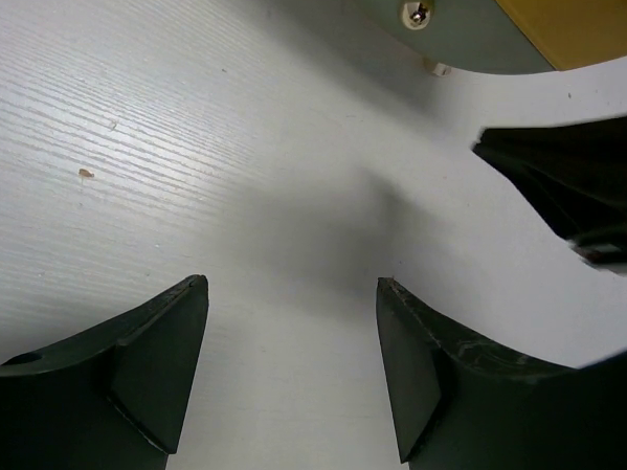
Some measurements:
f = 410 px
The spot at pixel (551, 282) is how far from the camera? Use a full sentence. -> From the viewpoint of this photo, the spot at pixel (551, 282) is 478 mm away.
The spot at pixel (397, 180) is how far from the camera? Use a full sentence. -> The spot at pixel (397, 180) is at a depth of 334 mm.
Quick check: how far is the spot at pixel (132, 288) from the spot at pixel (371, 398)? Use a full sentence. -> Measured in 3D, the distance from the spot at pixel (132, 288) to the spot at pixel (371, 398) is 202 mm.
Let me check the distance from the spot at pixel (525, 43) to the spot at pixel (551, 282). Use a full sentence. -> Going straight from the spot at pixel (525, 43) to the spot at pixel (551, 282) covers 320 mm.
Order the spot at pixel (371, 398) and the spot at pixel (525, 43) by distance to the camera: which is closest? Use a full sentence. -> When the spot at pixel (371, 398) and the spot at pixel (525, 43) are compared by distance to the camera, the closer is the spot at pixel (525, 43).
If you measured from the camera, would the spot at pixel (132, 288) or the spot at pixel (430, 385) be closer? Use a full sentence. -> Comparing the spot at pixel (132, 288) and the spot at pixel (430, 385), the smaller distance from the camera belongs to the spot at pixel (430, 385).
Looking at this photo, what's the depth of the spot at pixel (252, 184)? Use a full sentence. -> Along the camera's viewing axis, the spot at pixel (252, 184) is 262 mm out.
